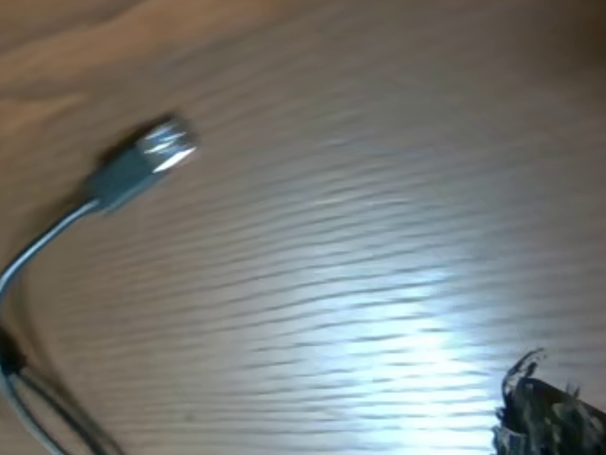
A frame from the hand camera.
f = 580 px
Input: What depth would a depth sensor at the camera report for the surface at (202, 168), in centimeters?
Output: ~18.8 cm
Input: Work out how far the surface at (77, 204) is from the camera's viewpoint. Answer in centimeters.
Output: ~20.5 cm
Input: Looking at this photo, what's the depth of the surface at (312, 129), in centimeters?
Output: ~17.5 cm
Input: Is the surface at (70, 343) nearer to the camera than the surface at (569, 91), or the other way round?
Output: The surface at (569, 91)
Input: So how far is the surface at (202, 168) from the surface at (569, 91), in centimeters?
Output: ~10.3 cm
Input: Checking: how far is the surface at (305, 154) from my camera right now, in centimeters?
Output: ~17.8 cm
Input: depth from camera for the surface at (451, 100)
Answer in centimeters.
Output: ~16.4 cm
